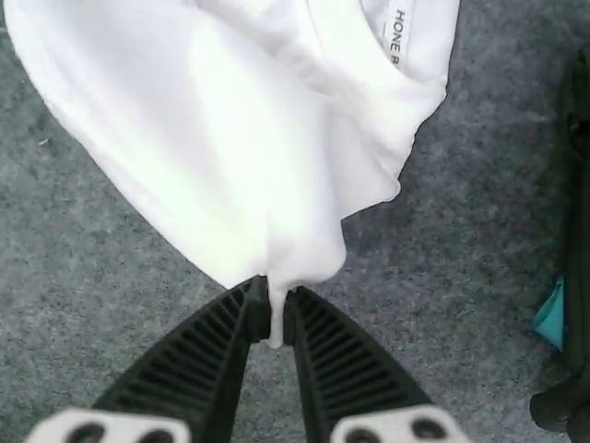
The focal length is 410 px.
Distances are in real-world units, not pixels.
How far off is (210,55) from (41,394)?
6.73 inches

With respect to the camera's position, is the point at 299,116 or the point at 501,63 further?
the point at 501,63

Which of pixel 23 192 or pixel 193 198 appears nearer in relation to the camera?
pixel 193 198

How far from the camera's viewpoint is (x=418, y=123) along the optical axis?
154mm

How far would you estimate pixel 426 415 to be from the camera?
75 mm

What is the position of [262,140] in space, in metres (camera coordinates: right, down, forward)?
(-0.014, -0.027, 0.136)

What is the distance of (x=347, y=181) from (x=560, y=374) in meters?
0.161

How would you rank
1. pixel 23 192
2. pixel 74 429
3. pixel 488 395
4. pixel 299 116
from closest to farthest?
pixel 74 429
pixel 299 116
pixel 23 192
pixel 488 395

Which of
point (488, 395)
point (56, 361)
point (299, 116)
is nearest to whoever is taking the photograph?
point (299, 116)

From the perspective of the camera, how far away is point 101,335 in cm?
18.6

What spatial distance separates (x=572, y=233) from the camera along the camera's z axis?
17.3cm

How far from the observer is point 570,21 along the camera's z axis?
16.7cm

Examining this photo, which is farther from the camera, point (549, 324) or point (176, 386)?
point (549, 324)

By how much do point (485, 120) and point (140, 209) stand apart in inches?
5.69

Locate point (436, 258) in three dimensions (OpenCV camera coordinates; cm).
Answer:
(6.0, 1.7, 18.9)

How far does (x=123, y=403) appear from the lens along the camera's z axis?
78 millimetres

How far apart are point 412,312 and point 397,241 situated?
36 mm

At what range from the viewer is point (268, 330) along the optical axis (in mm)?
124

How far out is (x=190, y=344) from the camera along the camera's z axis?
0.097 meters

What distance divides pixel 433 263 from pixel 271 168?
95 millimetres

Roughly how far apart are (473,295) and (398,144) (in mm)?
88

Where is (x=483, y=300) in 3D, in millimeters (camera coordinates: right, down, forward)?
(85, 37, 197)

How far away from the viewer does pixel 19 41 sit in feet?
0.429
